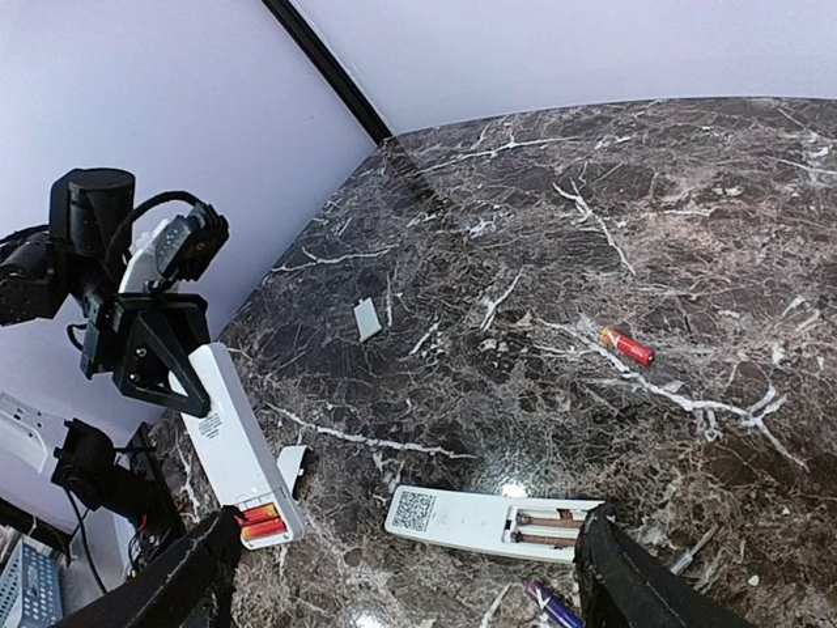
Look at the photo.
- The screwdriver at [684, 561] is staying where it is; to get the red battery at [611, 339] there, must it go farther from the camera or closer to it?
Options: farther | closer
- closer
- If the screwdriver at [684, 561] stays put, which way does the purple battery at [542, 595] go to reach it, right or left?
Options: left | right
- right
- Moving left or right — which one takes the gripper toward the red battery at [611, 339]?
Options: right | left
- right
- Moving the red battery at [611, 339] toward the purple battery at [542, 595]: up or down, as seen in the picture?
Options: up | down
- down
